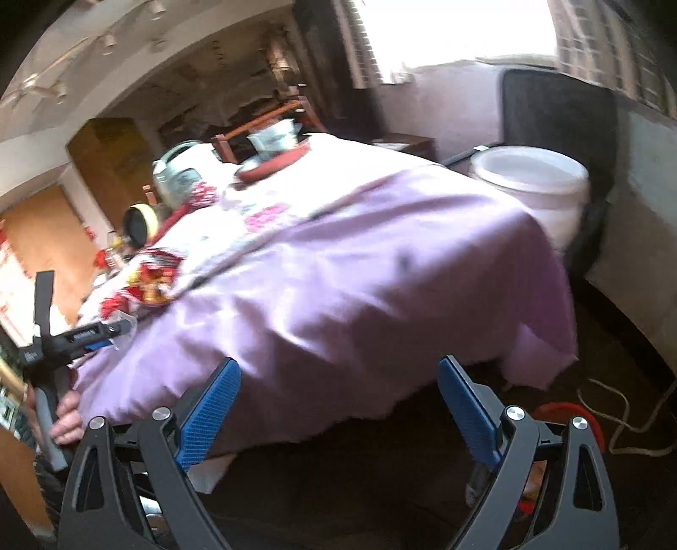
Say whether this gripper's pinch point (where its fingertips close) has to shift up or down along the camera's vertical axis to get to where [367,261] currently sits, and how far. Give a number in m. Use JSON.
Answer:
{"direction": "up", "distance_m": 0.057}

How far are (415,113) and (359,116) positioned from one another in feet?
1.853

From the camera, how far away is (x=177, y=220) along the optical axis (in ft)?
2.073

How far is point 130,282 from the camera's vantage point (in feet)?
0.998

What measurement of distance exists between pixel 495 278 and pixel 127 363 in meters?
0.401

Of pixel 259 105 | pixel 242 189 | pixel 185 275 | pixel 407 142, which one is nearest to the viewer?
pixel 185 275

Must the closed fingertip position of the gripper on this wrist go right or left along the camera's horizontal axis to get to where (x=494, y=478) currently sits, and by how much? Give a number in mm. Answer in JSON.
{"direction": "right", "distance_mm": 38}

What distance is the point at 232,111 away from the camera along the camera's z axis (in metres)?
3.834

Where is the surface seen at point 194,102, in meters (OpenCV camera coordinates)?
(-2.667, -3.375, 3.259)

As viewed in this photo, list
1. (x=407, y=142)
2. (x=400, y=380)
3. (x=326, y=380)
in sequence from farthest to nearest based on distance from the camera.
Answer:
(x=407, y=142), (x=400, y=380), (x=326, y=380)

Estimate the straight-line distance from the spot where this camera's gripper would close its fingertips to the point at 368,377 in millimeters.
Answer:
71

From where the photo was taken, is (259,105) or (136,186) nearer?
(136,186)

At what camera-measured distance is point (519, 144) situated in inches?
23.66

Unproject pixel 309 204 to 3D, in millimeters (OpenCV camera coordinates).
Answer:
(-40, -110, 329)

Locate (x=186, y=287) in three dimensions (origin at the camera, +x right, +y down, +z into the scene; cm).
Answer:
(-20.3, 0.0, 30.1)

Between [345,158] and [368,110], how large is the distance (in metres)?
1.621

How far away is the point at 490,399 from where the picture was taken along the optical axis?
0.076m

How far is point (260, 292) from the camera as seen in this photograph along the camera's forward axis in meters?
0.217

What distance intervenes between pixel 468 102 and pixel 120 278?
151.2 centimetres

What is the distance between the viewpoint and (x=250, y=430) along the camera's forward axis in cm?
19.1

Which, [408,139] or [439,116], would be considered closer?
[439,116]

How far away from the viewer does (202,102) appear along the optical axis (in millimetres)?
3379

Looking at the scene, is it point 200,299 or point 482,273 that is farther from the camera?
point 200,299

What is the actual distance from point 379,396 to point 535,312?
0.692 ft

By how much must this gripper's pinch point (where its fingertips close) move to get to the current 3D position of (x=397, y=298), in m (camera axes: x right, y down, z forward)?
(0.038, -0.029, 0.046)

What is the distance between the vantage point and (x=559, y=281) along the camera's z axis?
20.0 centimetres

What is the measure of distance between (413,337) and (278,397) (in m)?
0.110
